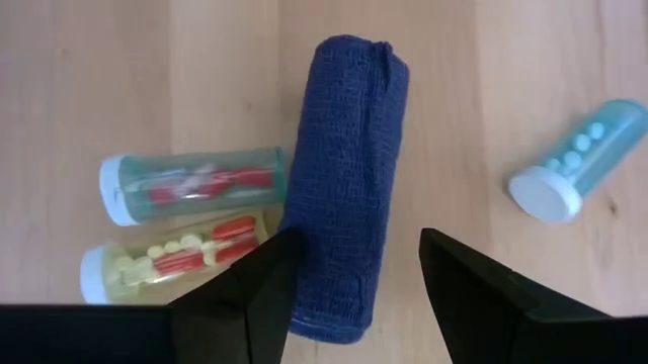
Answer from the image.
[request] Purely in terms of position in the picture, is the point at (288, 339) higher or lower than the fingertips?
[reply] lower
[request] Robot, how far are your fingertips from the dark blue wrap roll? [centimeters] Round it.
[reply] 2 centimeters
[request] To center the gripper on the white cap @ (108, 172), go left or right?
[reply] left
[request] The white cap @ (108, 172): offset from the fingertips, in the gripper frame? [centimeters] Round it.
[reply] left 9 centimeters; up 2 centimeters; forward 1 centimeter
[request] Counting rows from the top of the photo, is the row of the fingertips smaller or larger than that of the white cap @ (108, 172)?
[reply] larger
